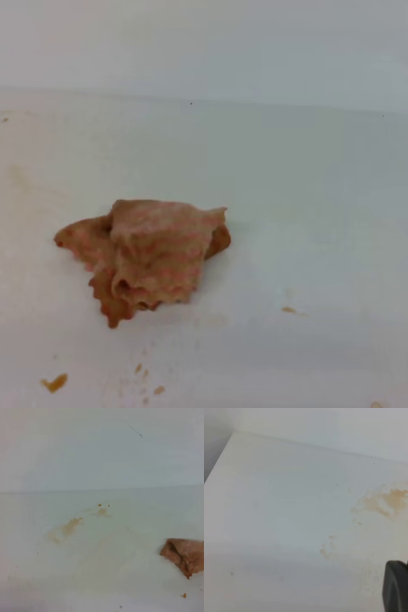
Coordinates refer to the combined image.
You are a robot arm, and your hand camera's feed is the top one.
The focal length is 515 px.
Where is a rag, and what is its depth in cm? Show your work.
Position in the image: (147, 255)
Opposite edges: (90, 282), (223, 215)
Size in the image = sqrt((223 - 90)**2 + (282 - 215)**2) = 149 px
Physical size ~ 8.9 cm
Depth = focal length * physical size / size in the image = 515 * 8.9 / 149 = 30.8 cm
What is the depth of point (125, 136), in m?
0.428
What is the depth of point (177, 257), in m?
0.299
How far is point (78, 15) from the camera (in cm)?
44.9
